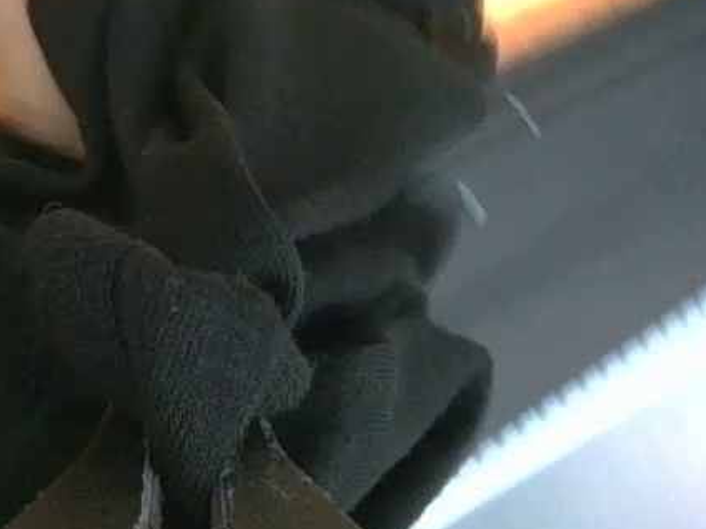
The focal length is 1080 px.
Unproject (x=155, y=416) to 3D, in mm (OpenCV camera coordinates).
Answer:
(-21, 16, 111)

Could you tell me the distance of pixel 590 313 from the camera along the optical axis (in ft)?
1.44

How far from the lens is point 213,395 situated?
4.48 inches

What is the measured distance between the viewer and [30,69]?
300mm

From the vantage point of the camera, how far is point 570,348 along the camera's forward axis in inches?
17.25

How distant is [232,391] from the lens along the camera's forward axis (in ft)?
0.38

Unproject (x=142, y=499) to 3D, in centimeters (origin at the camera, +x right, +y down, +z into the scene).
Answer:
(-1.9, 2.1, 9.3)

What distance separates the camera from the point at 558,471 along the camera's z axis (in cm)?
44.6

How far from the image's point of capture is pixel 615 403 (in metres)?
0.46

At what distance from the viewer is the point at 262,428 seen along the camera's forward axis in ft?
0.38

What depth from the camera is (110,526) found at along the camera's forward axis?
8.6cm

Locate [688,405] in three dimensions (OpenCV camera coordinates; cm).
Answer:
(13.8, 5.9, 48.0)

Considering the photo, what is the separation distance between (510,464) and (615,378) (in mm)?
58

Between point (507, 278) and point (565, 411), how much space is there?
65mm
